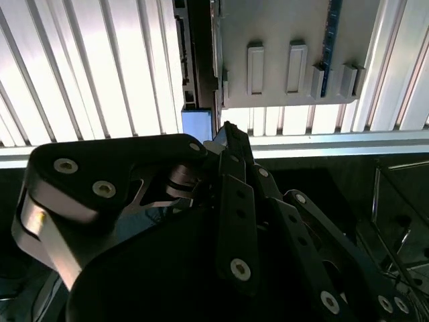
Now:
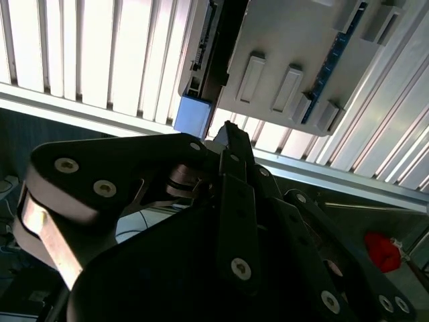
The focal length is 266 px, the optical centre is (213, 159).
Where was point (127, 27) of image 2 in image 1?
[128, 62]
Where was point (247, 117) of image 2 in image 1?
[264, 108]
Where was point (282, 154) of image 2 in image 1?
[313, 133]
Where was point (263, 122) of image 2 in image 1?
[283, 107]
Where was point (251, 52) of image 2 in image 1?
[248, 44]
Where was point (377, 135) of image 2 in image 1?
[414, 82]
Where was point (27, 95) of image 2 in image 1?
hidden
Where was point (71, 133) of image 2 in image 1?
hidden
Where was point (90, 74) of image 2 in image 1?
[111, 115]
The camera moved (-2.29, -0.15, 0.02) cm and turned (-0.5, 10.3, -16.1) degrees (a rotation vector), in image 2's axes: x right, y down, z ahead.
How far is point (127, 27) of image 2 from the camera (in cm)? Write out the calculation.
Match in image 1: (128, 62)
Lens distortion: small
Corrected for the turn = (128, 62) rotated by (0.5, -10.3, 16.1) degrees = (106, 24)
Shift in x = 106 - 127 = -21 px
Pixels from centre = 106 - 213 = -107 px
Depth = (focal length * move right - pixels from centre * move ahead) / shift = (266 * (-2.29) - (-107) * 0.02) / (-21) = (-609.14 - (-2.14)) / (-21) = -607 / (-21) = 28.9 cm
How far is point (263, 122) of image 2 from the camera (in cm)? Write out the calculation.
Match in image 1: (283, 107)
Lens distortion: small
Corrected for the turn = (283, 107) rotated by (0.5, -10.3, 16.1) degrees = (246, 121)
Shift in x = 246 - 263 = -17 px
Pixels from centre = 246 - 213 = 33 px
Depth = (focal length * move right - pixels from centre * move ahead) / shift = (266 * (-2.29) - 33 * 0.02) / (-17) = (-609.14 - 0.66) / (-17) = -609.8 / (-17) = 35.9 cm
